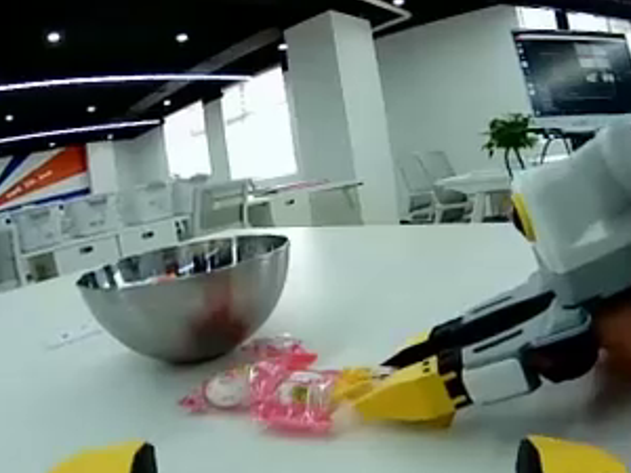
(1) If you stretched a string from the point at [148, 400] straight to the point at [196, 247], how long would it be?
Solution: Straight line: 0.2m.
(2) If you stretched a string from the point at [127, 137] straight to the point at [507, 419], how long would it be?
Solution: Straight line: 6.8m.
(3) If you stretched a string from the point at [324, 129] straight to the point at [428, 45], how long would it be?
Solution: Straight line: 1.8m.
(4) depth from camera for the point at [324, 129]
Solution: Looks like 4.6m.
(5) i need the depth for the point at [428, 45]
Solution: 5.0m from the camera.
